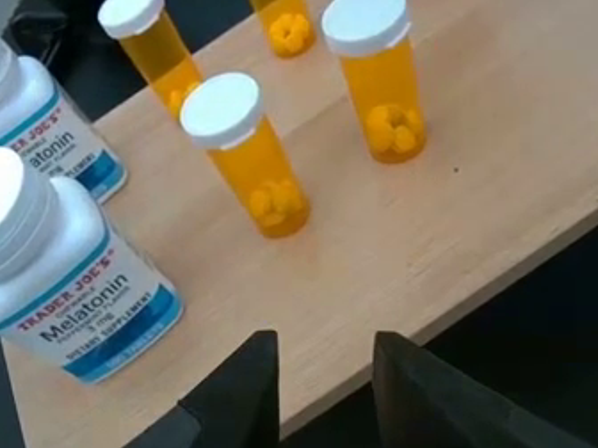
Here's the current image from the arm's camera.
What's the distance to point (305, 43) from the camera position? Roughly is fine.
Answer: 277 millimetres
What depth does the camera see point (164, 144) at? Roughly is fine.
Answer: 272 millimetres
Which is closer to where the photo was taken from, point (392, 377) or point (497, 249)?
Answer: point (392, 377)
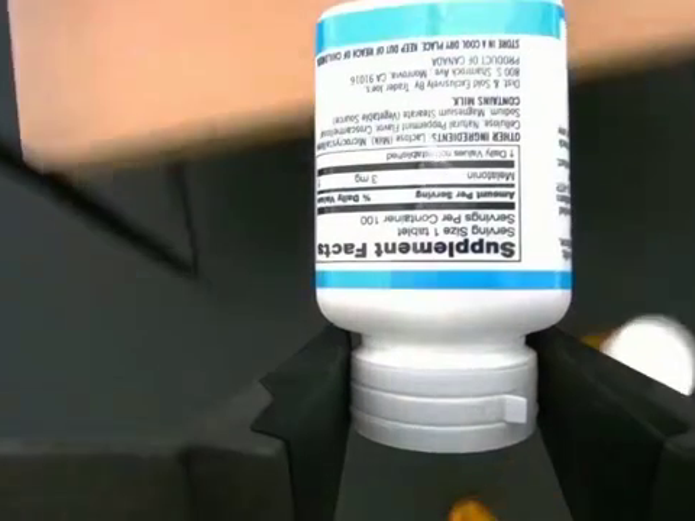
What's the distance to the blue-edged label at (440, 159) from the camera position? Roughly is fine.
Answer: 79 millimetres
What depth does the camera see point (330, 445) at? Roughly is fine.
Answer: 81 millimetres
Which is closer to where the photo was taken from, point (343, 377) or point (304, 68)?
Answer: point (343, 377)
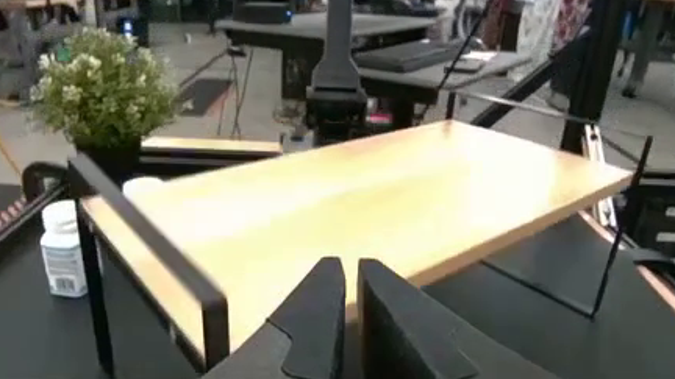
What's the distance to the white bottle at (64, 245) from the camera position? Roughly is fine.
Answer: 451 millimetres
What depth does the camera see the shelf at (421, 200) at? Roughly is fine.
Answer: 376 millimetres
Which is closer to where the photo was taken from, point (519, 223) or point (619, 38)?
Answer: point (519, 223)
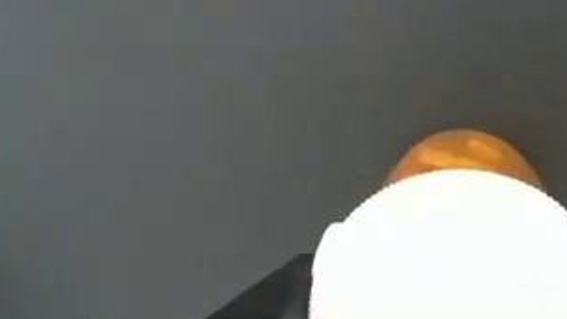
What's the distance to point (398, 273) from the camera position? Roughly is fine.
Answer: 83 millimetres
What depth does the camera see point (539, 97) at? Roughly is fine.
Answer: 133 millimetres
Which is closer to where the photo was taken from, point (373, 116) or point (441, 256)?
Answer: point (441, 256)
